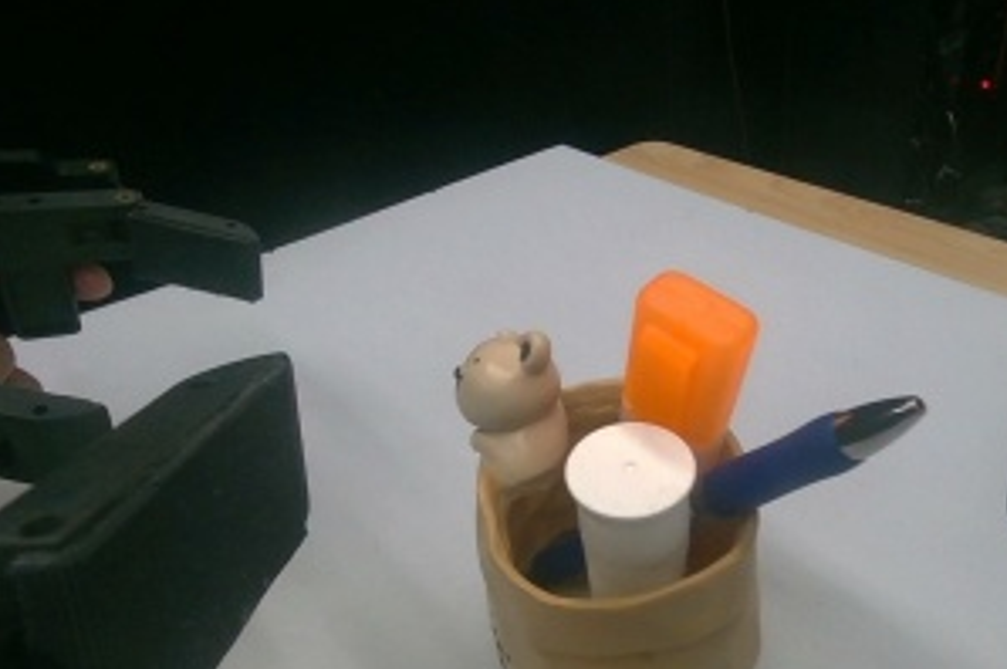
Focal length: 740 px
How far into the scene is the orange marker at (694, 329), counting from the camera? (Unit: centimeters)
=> The camera depth at the orange marker at (694, 329) is 15.4 cm.
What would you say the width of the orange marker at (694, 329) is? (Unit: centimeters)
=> The orange marker at (694, 329) measures 2.5 cm across.
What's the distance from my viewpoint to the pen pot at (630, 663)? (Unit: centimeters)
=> The camera sees the pen pot at (630, 663) at a depth of 16.0 cm.
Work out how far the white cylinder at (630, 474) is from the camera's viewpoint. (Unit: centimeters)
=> The range from the camera to the white cylinder at (630, 474) is 15.1 cm.
